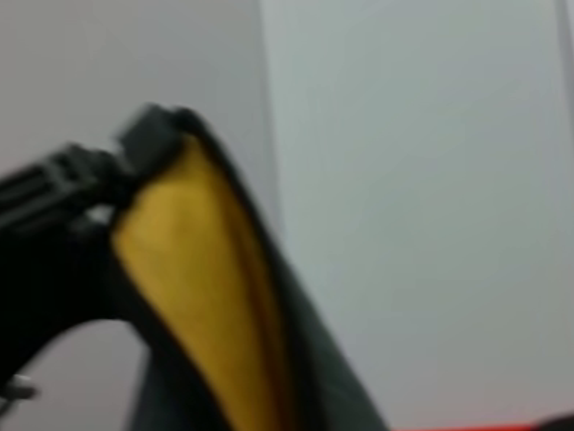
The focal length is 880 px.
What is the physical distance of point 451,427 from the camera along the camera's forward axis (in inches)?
27.64

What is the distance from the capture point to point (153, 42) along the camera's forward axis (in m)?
0.864

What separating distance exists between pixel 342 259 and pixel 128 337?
0.209 meters

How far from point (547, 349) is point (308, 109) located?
372mm

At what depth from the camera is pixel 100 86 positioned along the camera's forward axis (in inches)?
32.50

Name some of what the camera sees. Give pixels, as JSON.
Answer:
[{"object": "towel", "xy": [215, 372]}]

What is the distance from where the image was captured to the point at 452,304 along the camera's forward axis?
0.712 meters

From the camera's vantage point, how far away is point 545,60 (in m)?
0.649

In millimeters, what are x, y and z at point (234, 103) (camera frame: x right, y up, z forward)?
(-53, 114, 907)

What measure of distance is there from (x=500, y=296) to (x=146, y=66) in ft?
1.330

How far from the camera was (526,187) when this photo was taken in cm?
65.6

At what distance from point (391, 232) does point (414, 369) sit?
0.405 feet

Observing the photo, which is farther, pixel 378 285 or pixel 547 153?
pixel 378 285

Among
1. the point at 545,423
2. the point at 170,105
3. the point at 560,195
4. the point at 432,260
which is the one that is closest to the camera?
the point at 545,423

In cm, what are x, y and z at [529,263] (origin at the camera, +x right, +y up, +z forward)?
(18.2, -3.6, 64.9)

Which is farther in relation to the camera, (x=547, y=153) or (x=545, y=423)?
(x=547, y=153)

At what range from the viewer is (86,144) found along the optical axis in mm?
807

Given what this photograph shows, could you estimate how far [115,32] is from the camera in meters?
0.841
